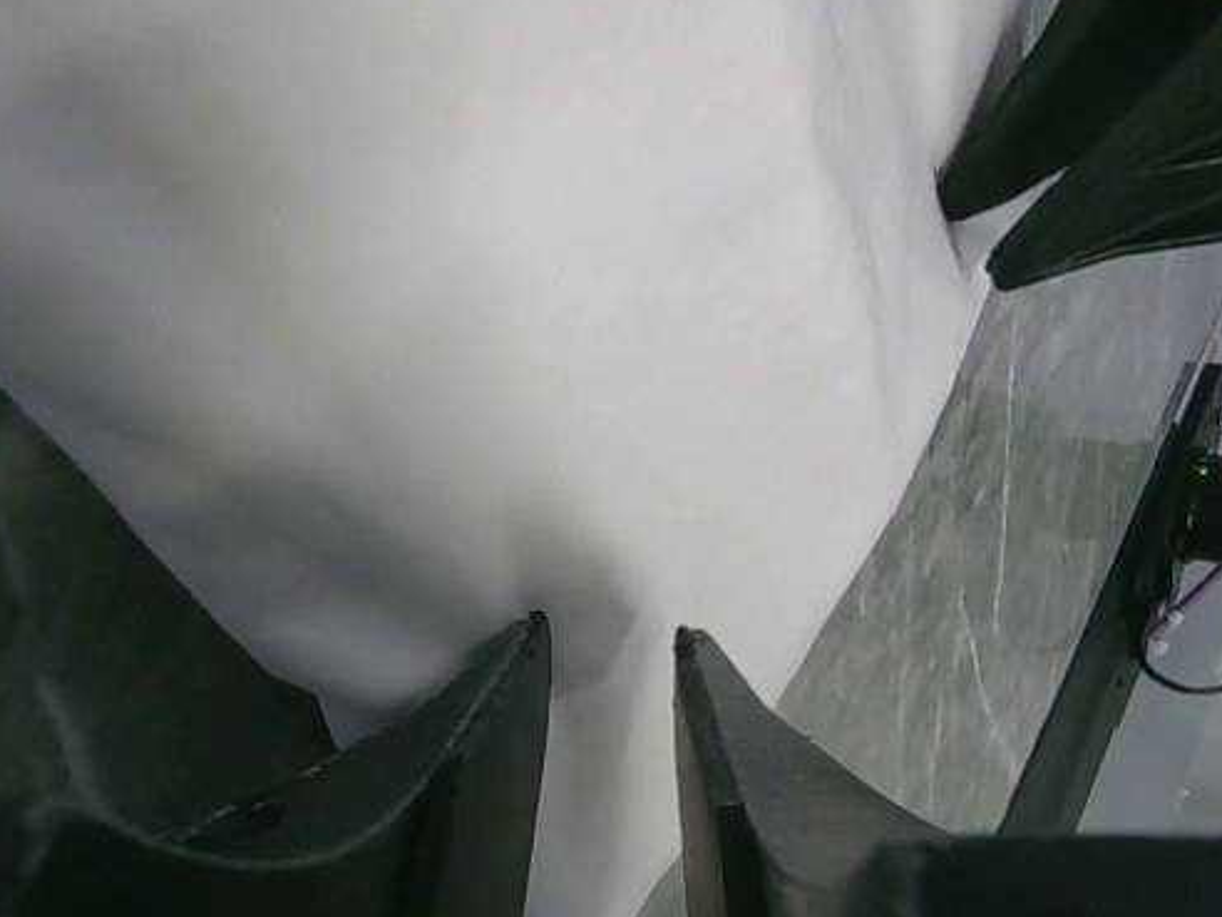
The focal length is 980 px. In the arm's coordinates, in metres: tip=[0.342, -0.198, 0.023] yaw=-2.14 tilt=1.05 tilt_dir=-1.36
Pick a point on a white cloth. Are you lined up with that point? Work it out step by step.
White cloth: at (458, 277)
Going straight down, the gripper lands at: (567, 634)
Gap right in the image ~ -0.024 m
Gap up in the image ~ 0.054 m
Image right, in the arm's axes = (cos(yaw), sin(yaw)) = (cos(-2.14), sin(-2.14)) = (-0.539, -0.842)
Image up, in the arm's axes = (-sin(yaw), cos(yaw)) = (0.842, -0.539)
Move = gap right * image right + gap up * image up = -0.024 * (-0.539, -0.842) + 0.054 * (0.842, -0.539) = (0.058, -0.009) m
New position = tip + move = (0.342, -0.198) + (0.058, -0.009) = (0.400, -0.207) m
Length of the move = sqrt(0.058**2 + (-0.009)**2) = 0.059 m
Lined up (within 0.02 m)? 0.059 >= 0.02, so no
